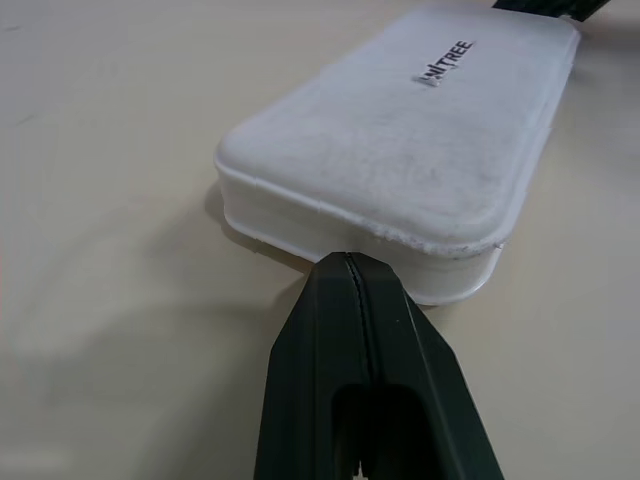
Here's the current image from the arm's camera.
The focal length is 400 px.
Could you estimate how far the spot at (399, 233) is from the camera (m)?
0.088 meters
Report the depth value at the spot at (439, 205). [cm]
9.0 centimeters
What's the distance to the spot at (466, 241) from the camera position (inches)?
3.4 inches
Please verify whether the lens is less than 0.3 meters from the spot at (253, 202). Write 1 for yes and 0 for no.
1
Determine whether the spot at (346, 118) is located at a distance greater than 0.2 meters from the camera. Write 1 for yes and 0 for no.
0
